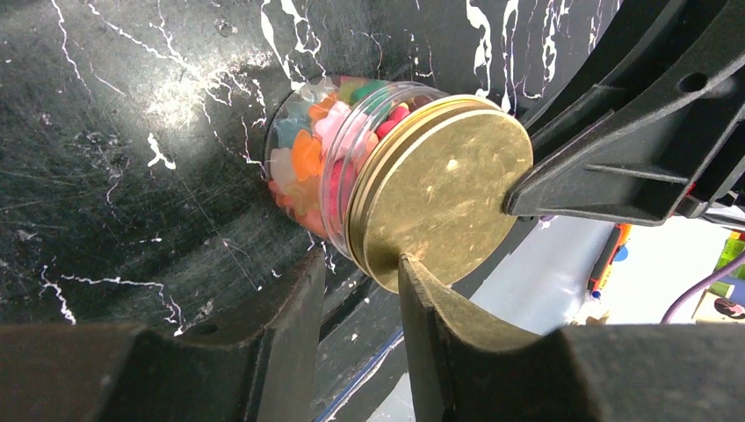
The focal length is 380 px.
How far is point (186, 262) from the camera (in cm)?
17.0
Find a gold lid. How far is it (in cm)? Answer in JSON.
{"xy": [443, 167], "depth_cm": 13.2}
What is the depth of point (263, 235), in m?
0.19
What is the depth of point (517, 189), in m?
0.15
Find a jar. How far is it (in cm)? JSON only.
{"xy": [355, 185], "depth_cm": 13.3}
